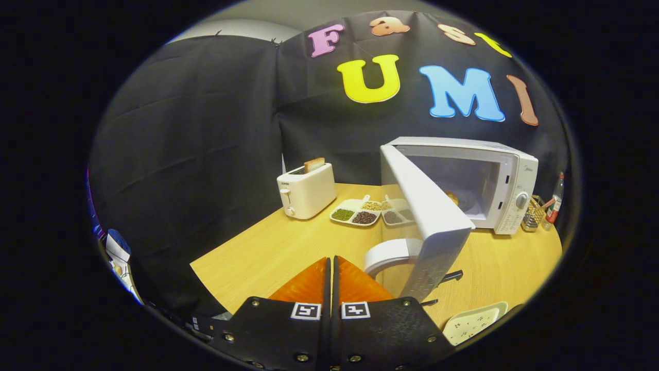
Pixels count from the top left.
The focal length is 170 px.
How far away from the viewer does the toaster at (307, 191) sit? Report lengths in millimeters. 515 millimeters.
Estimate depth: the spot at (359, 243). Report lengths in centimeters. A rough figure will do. 40 centimeters.
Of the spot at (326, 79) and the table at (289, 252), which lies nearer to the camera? The table at (289, 252).
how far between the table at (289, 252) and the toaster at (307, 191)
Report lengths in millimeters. 217 millimeters.
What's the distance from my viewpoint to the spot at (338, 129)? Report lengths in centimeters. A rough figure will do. 77 centimeters.
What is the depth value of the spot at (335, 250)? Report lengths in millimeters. 390 millimeters.
